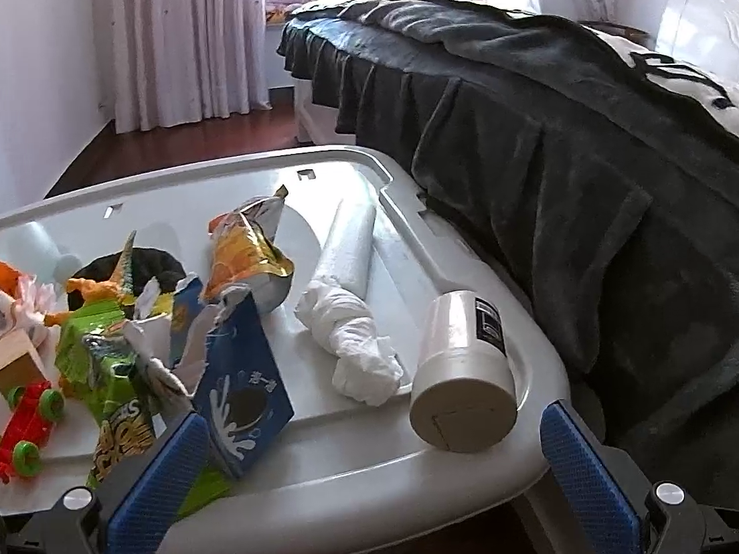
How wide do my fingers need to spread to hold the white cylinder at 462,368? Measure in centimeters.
Around 4.6 centimeters

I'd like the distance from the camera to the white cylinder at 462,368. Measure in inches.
Around 6.8 inches

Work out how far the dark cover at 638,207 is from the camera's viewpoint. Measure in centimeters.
Around 20.4 centimeters

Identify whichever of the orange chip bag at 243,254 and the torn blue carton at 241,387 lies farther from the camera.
The orange chip bag

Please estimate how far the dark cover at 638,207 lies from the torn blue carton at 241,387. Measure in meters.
Around 0.233 meters

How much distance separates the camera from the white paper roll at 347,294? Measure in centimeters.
Around 24.1 centimeters

